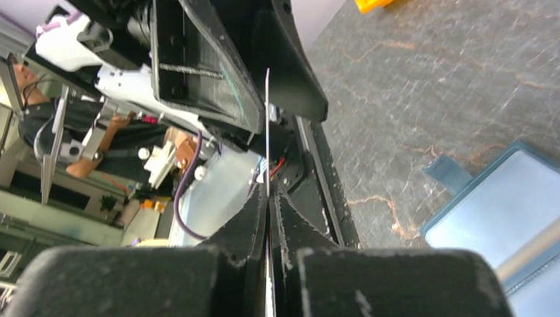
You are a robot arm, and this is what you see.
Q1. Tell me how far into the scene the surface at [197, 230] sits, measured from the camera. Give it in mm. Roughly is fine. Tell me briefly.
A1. Somewhere near 757 mm.

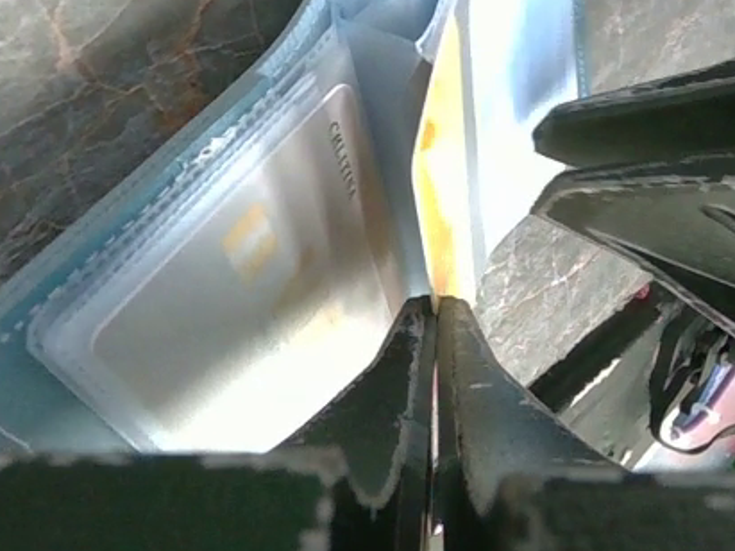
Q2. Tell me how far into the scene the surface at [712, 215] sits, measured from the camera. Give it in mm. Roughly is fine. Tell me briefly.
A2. Somewhere near 161 mm.

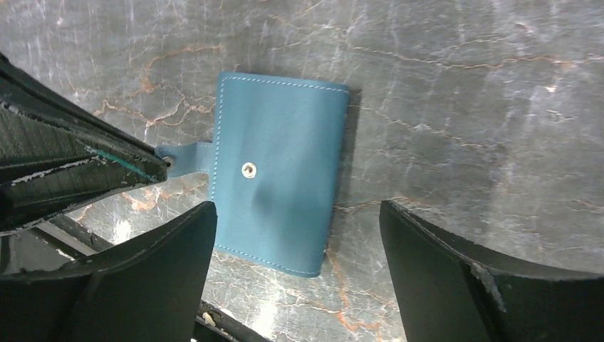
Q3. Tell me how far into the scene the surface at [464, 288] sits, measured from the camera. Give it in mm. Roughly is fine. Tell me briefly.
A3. Somewhere near 73 mm.

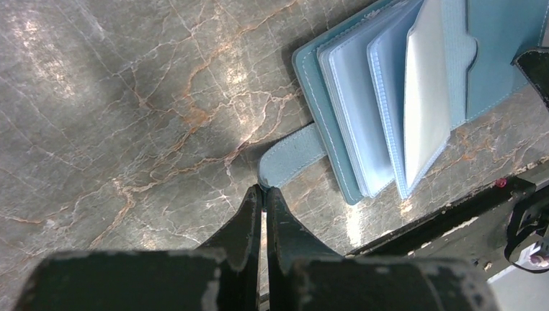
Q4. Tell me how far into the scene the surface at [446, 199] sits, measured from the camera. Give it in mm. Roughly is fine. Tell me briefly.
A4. Somewhere near 251 mm.

